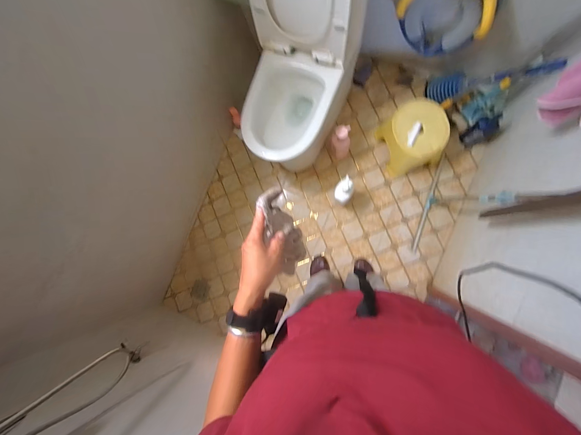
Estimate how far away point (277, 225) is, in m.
0.495
